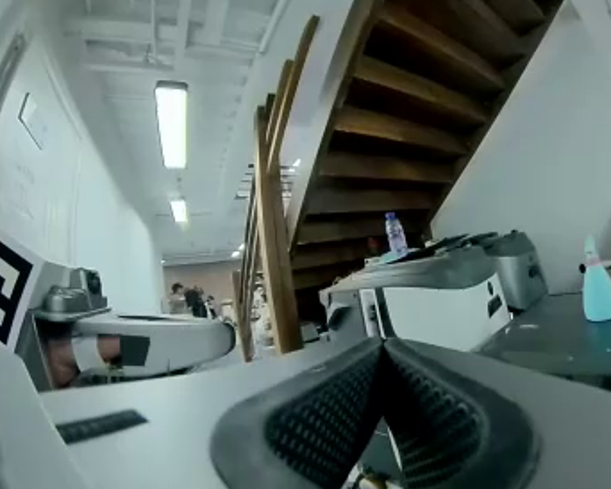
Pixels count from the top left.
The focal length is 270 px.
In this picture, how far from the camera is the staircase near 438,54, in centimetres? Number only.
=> 106.6
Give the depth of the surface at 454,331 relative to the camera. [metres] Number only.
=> 0.724
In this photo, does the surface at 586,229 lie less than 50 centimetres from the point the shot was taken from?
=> nope
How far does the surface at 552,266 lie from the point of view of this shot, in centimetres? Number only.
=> 126.5
